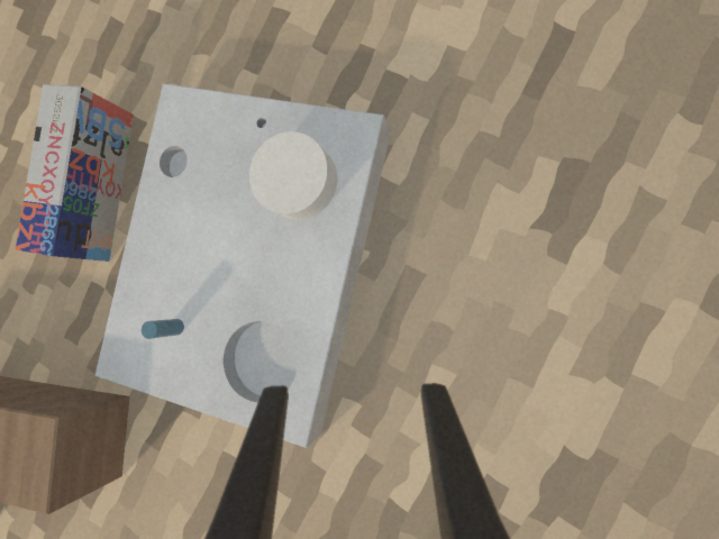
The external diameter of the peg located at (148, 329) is 0.7 cm.
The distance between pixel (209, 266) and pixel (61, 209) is 7.3 cm.
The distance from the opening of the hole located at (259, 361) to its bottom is 1.0 cm.
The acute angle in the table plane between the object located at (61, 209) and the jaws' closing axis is 80°.
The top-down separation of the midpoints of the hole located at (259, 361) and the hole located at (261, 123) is 10.4 cm.
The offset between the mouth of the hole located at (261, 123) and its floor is 0.6 cm.
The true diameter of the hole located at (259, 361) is 3.4 cm.
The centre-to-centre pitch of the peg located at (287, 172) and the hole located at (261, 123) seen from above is 3.3 cm.
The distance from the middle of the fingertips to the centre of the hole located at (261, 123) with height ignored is 11.6 cm.
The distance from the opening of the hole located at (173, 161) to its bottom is 0.7 cm.
